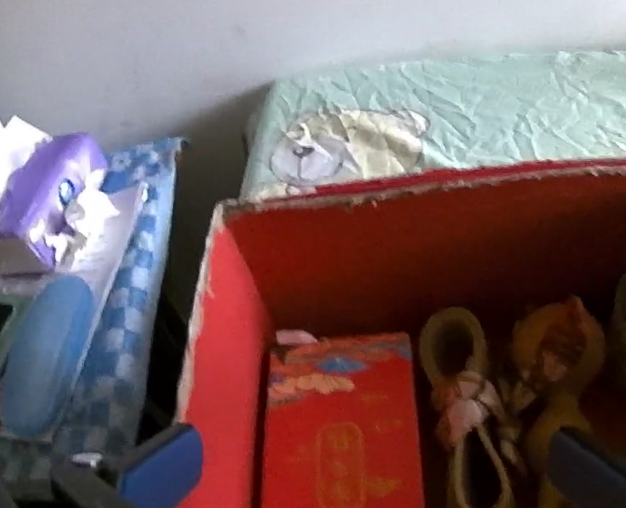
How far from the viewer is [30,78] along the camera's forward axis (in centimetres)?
64.1

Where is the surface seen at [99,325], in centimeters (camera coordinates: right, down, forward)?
(-18.9, 5.9, 44.2)

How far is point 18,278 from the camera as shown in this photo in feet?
1.68

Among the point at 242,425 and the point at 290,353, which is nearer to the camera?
the point at 242,425

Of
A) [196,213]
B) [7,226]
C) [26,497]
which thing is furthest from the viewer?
[196,213]

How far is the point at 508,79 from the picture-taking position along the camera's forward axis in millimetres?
551

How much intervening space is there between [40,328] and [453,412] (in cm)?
34.3

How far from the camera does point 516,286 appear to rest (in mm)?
307

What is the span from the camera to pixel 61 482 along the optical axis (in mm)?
82

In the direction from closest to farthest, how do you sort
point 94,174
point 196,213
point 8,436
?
point 8,436
point 94,174
point 196,213

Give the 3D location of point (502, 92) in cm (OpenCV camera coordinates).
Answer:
(19.9, -17.8, 53.5)

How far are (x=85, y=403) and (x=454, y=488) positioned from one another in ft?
0.97

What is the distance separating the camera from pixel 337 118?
55.2 cm

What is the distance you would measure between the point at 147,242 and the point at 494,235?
343 mm

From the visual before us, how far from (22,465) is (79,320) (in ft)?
0.43

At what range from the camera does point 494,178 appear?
0.823ft

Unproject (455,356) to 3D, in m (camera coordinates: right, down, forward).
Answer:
(0.086, 0.062, 0.311)

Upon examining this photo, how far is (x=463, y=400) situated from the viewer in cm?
25.9

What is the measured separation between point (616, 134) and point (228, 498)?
470mm

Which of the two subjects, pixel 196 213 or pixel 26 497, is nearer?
pixel 26 497

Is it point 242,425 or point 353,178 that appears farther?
point 353,178

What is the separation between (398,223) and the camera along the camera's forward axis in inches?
10.77

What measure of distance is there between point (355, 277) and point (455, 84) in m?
0.35
